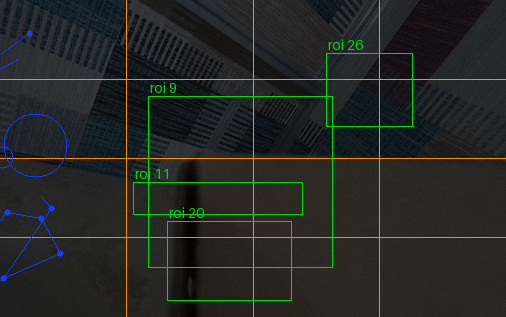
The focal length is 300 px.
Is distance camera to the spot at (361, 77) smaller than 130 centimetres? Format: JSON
{"estimate": true}
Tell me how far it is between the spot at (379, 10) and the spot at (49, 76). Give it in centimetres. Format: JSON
{"estimate_cm": 79.2}
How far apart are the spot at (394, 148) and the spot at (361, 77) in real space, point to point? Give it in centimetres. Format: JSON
{"estimate_cm": 20.0}
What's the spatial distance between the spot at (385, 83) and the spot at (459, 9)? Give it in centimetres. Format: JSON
{"estimate_cm": 17.8}
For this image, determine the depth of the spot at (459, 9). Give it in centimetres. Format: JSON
{"estimate_cm": 76.3}
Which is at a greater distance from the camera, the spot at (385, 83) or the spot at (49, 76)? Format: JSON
{"estimate": "spot at (385, 83)"}
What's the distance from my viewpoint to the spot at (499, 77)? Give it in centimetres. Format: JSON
{"estimate_cm": 69.5}
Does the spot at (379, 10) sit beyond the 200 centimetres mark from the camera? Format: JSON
{"estimate": false}
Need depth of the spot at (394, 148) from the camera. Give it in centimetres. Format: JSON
{"estimate_cm": 78.6}
